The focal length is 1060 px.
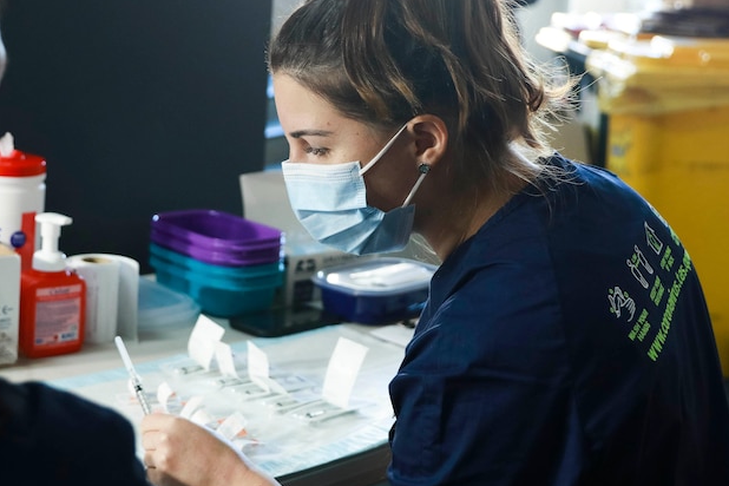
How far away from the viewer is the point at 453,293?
1.13 metres

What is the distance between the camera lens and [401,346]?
164 cm

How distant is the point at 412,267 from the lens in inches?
73.0

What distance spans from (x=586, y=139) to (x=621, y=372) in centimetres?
301

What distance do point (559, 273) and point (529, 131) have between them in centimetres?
28

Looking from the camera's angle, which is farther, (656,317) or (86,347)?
(86,347)

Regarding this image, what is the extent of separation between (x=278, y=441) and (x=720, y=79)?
241 cm

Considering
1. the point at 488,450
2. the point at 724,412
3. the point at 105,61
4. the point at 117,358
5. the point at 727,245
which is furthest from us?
the point at 727,245

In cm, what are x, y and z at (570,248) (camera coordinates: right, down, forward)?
(21, 1, 110)

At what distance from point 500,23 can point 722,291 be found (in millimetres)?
2516

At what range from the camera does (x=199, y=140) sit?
2035mm

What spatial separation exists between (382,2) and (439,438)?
497 millimetres

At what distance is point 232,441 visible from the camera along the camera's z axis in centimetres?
124

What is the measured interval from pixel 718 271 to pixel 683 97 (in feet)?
2.04

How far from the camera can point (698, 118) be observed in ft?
10.9

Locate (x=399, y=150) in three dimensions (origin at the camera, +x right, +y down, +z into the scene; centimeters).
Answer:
(4, -11, 127)

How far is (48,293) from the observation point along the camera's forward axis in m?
1.48

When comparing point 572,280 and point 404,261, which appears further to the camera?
point 404,261

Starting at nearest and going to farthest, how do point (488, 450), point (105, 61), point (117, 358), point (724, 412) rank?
point (488, 450)
point (724, 412)
point (117, 358)
point (105, 61)

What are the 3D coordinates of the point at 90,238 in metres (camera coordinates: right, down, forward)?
(-0.50, -0.01, 1.91)

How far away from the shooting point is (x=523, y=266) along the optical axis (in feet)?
3.55

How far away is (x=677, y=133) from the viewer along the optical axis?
3342mm
